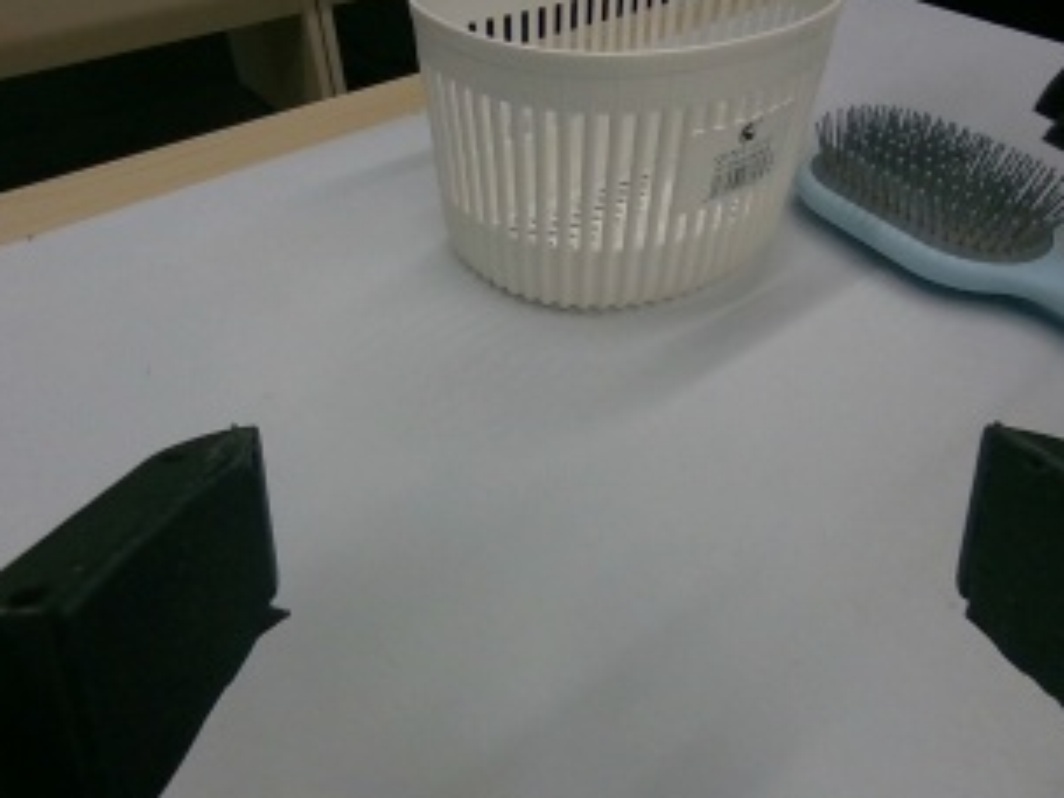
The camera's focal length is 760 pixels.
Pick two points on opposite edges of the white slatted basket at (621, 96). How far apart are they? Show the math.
True size ≈ 14.3 cm
Edges: (435, 145), (799, 145)
Size in the image = 799 - 435 = 364 px
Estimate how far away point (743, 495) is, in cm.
24.4
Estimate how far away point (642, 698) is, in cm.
19.4
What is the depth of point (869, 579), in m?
0.222
